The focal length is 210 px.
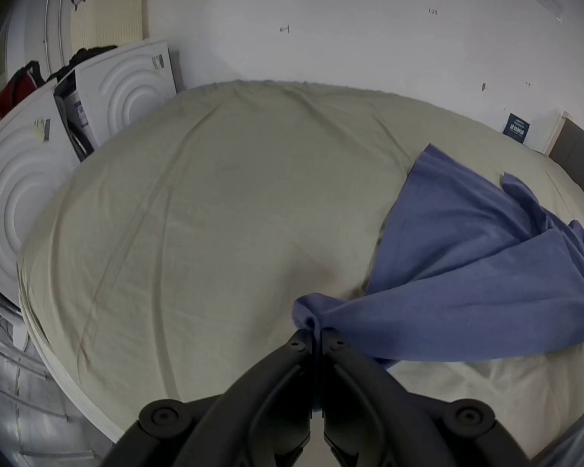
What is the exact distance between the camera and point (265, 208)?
0.246 m

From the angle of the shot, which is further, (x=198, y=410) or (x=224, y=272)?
(x=224, y=272)

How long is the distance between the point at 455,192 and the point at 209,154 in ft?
1.318

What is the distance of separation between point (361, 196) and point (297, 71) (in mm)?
935

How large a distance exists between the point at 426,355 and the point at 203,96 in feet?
3.097

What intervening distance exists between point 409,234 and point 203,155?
340 mm

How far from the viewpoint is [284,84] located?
0.713m

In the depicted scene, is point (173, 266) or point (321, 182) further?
point (321, 182)

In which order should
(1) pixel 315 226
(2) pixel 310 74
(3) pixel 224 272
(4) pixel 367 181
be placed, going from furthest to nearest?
(2) pixel 310 74
(4) pixel 367 181
(1) pixel 315 226
(3) pixel 224 272

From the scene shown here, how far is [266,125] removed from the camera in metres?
0.406

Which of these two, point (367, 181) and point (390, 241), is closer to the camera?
point (390, 241)

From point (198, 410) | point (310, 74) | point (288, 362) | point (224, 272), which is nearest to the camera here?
point (198, 410)

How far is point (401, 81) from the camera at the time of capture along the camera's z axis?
72.9 cm

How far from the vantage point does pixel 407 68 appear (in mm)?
672

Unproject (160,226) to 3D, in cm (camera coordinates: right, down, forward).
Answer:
(-16.6, -0.9, 23.6)

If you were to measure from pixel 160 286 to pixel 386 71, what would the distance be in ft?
3.613

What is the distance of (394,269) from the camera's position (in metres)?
0.183

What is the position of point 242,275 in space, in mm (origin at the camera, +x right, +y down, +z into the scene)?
(-46, 38, 191)

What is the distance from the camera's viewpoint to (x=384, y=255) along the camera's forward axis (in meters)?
0.194

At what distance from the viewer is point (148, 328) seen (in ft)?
0.513

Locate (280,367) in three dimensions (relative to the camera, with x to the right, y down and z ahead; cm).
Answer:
(-0.6, 5.1, 7.1)

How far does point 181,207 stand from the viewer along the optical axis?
0.255 metres

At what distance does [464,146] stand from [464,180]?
241 mm
